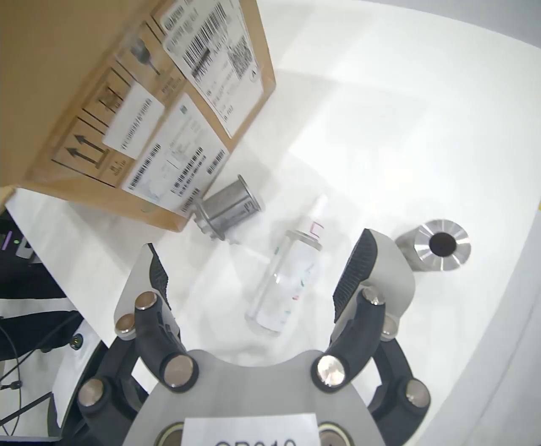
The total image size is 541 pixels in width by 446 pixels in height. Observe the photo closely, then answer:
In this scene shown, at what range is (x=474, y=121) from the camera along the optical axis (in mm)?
201

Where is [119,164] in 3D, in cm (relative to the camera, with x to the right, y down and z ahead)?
(-12.2, -5.1, 16.8)

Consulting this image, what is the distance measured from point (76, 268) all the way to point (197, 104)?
317mm

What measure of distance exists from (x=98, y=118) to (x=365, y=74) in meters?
0.293

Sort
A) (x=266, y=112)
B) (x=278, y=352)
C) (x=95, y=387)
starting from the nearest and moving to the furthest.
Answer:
(x=95, y=387) → (x=278, y=352) → (x=266, y=112)

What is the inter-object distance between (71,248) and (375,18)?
58.1 cm

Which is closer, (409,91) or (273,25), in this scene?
(409,91)

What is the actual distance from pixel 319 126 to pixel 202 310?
0.868ft

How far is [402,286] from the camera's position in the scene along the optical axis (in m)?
0.074

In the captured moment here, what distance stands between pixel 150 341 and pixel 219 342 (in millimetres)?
189

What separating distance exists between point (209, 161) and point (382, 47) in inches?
10.73

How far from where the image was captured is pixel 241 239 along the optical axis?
9.81 inches

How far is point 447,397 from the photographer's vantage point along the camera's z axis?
0.163 m

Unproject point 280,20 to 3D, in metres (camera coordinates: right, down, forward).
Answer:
(0.025, -0.328, 0.302)

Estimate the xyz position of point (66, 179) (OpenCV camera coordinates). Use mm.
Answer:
(-144, -34, 142)

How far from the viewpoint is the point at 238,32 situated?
186mm

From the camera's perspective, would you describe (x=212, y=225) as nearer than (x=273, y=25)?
Yes

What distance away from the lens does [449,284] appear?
0.182 metres

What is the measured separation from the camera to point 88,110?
5.20 inches

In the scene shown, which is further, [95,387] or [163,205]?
[163,205]

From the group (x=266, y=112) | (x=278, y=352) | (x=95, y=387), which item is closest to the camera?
(x=95, y=387)

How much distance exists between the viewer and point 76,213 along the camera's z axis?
13.39 inches

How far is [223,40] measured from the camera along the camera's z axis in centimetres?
18.0
